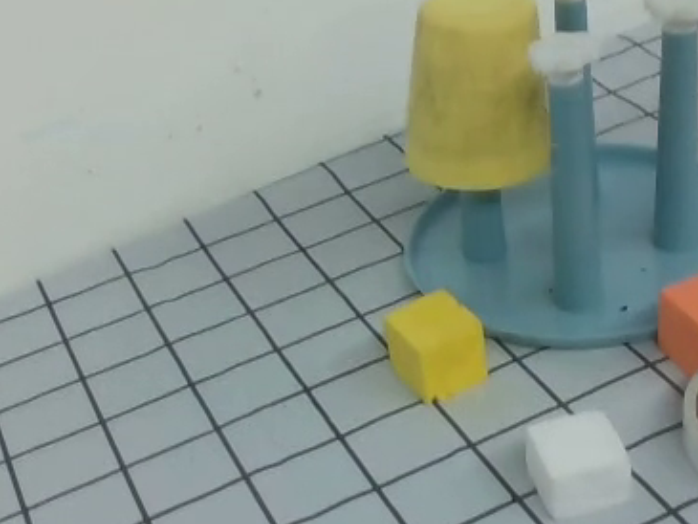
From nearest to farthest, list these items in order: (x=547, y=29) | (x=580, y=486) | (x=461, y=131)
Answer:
(x=580, y=486) → (x=461, y=131) → (x=547, y=29)

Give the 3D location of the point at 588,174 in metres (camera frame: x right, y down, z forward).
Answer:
(0.112, -0.041, 0.547)

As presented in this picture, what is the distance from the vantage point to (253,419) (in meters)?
0.562

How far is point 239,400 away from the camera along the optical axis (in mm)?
576

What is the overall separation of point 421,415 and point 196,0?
285 millimetres

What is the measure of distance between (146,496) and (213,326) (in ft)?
0.421

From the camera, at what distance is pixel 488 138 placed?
22.17 inches

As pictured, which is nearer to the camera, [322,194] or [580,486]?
[580,486]

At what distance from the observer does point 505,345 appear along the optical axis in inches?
22.84

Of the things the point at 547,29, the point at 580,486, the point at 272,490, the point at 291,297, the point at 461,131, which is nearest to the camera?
the point at 580,486

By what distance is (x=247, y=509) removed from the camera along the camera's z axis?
20.14 inches

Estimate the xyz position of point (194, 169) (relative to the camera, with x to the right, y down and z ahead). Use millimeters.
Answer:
(-96, -57, 724)

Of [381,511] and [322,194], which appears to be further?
[322,194]

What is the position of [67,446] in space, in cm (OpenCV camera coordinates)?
(-13.8, 9.1, 56.8)

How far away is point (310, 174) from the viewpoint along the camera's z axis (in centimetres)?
75.6

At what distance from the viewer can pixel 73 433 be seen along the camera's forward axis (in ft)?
1.889

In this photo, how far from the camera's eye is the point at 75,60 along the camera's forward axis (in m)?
0.657

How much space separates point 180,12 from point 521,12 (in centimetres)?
21.8

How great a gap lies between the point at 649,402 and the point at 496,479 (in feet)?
0.272

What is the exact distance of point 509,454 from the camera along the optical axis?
0.514m

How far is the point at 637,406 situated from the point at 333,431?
141mm

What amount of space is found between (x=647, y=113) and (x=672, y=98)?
191 millimetres

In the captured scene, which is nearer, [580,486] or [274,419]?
[580,486]
